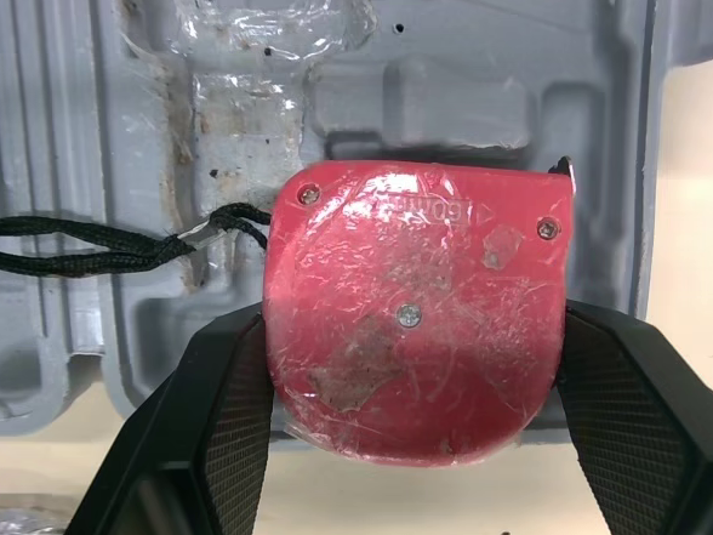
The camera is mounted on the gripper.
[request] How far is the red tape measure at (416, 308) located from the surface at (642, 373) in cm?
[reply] 3.7
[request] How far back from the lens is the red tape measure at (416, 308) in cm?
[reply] 8.7
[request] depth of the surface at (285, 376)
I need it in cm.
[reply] 8.8
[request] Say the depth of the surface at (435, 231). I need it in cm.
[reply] 8.8
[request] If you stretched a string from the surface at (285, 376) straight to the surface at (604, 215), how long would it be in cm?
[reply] 7.6
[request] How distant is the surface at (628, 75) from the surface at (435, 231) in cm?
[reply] 5.7
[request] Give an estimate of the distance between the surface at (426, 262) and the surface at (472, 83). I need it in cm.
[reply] 4.6
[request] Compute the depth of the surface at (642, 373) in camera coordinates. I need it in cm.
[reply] 6.7
